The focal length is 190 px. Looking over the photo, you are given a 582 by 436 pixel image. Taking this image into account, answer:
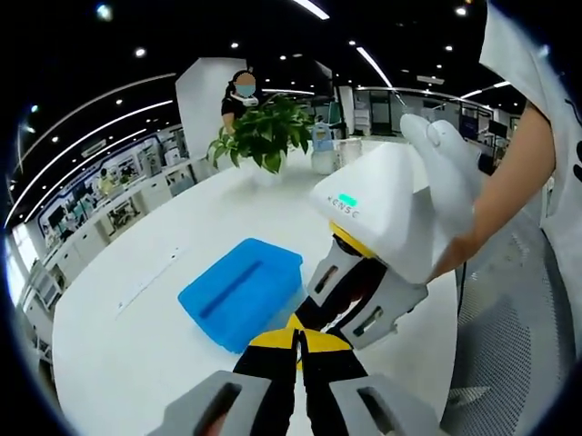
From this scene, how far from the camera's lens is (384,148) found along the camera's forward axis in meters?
0.08

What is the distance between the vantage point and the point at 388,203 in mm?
66

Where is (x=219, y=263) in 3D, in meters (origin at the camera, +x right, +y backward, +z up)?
(-0.131, -0.287, -0.048)

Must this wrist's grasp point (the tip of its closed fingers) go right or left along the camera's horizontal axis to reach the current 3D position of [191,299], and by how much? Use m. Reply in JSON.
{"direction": "left", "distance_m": 0.171}

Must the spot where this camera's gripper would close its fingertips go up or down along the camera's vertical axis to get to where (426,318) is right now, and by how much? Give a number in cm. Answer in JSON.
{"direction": "down", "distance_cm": 5.8}

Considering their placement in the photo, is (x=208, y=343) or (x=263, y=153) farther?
(x=263, y=153)

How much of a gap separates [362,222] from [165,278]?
1.444ft

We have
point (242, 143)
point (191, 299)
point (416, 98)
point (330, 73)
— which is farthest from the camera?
point (416, 98)

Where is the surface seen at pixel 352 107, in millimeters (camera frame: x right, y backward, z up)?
(1584, -4829, 3910)

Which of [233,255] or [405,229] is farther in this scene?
[233,255]

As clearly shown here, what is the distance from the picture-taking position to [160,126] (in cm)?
335.5

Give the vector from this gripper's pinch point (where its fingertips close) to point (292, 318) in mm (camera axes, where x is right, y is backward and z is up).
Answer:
(-11, -40, -15)

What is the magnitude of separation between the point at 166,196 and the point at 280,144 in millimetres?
2229

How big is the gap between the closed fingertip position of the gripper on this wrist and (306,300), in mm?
39

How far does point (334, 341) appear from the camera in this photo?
0.292ft

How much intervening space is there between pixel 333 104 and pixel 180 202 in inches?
66.32

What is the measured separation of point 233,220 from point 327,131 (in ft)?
1.59

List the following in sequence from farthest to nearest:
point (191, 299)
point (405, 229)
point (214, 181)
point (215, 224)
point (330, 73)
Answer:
1. point (330, 73)
2. point (214, 181)
3. point (215, 224)
4. point (191, 299)
5. point (405, 229)

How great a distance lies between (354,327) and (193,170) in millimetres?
3781

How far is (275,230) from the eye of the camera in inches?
17.32

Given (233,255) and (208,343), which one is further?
(233,255)

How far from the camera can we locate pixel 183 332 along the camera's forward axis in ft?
0.77

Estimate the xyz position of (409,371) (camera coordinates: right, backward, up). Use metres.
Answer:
(0.128, -0.156, -0.161)

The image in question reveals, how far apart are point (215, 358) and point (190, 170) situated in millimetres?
3779

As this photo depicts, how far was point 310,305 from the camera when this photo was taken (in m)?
0.15

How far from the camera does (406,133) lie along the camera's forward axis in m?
0.07

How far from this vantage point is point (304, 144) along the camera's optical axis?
63.8cm
